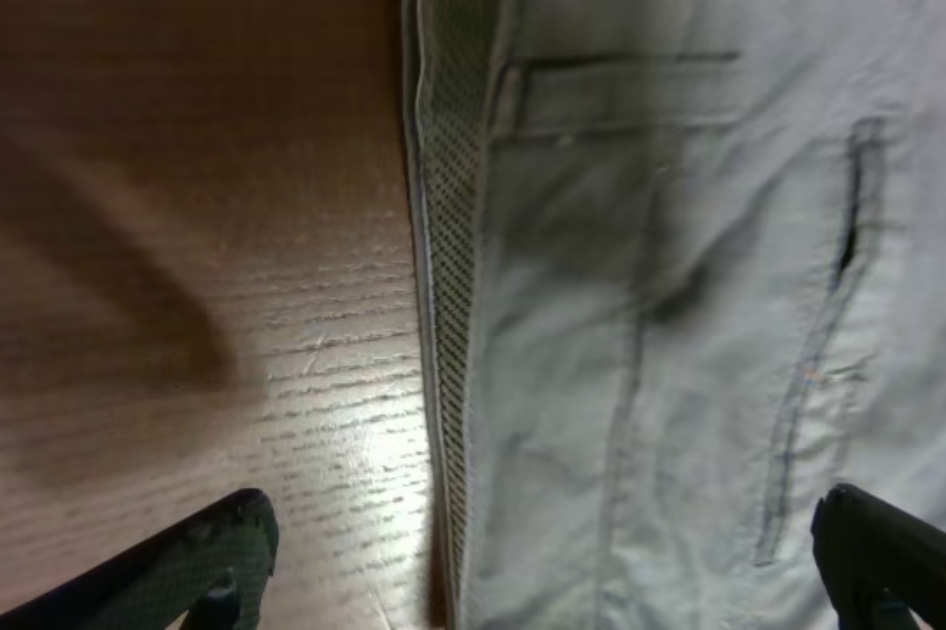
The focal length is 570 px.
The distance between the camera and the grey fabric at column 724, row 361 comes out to 14.9 centimetres.
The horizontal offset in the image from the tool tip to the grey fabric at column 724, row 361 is 4.7 centimetres to the right.
